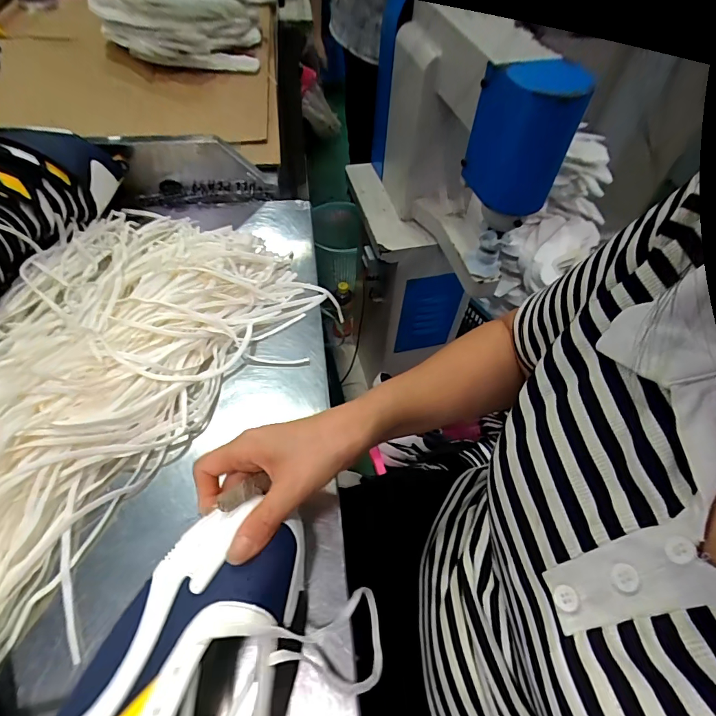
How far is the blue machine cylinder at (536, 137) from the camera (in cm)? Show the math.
Endpoints: (564, 58), (498, 214)
Physical size: about 20.4 cm
Size in the image = sqrt((564 - 498)^2 + (214 - 58)^2) = 169 px
Focal length: about 420 px
Distance from the camera = focal length * physical size / size in the image = 420 * 20.4 / 169 = 50.7 cm
